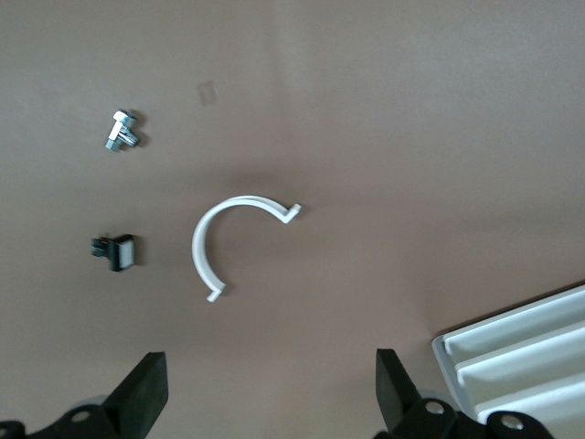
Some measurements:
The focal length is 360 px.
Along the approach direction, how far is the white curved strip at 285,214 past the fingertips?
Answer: About 0.328 m.
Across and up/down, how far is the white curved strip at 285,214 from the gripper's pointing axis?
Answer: 0.004 m left, 0.046 m up.
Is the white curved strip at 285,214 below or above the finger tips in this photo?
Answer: Above.
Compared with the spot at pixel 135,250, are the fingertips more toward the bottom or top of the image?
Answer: Bottom.
